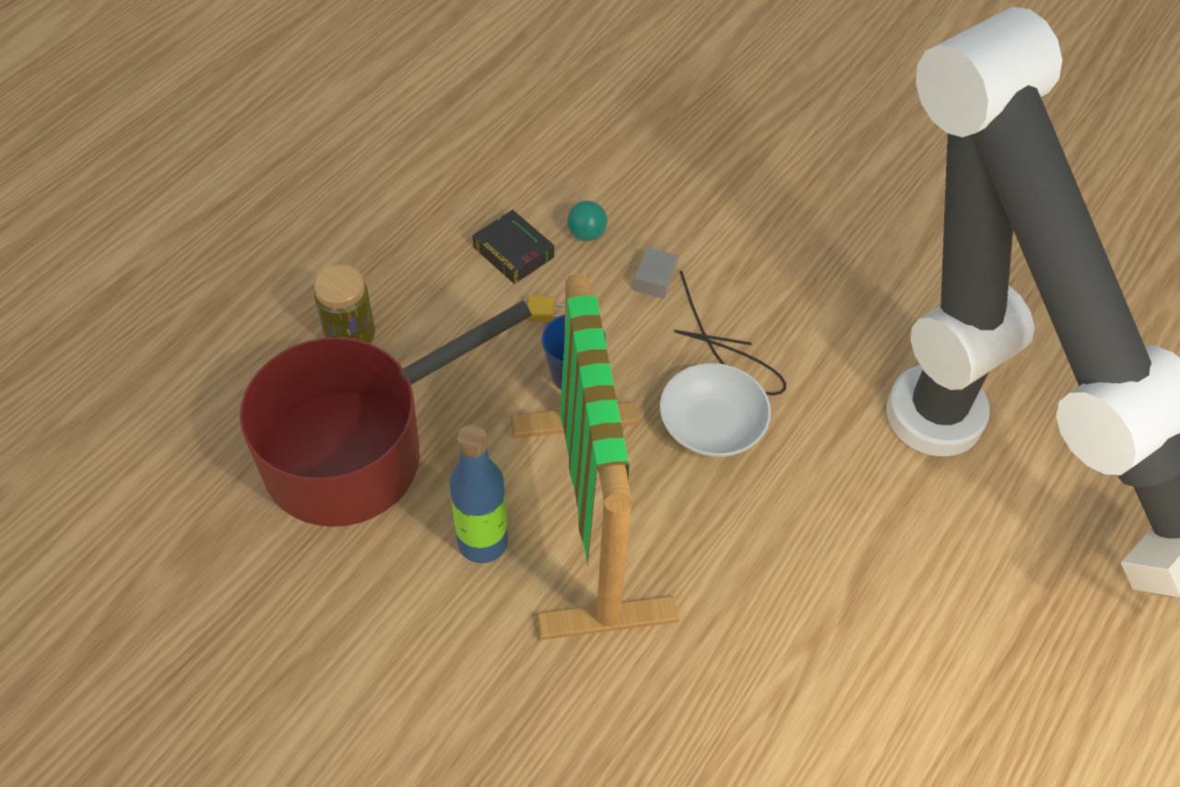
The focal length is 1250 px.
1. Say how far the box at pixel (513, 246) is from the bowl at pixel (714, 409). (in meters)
0.36
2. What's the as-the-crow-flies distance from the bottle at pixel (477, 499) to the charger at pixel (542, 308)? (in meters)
0.39
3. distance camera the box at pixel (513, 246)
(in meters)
1.71
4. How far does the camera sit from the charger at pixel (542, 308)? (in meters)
1.66
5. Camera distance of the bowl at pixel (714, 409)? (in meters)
1.60
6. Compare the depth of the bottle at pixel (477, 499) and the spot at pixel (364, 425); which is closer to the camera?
bottle at pixel (477, 499)
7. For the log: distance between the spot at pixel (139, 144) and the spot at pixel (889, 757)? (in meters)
1.34
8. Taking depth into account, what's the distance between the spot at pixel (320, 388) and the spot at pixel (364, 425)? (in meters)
0.07
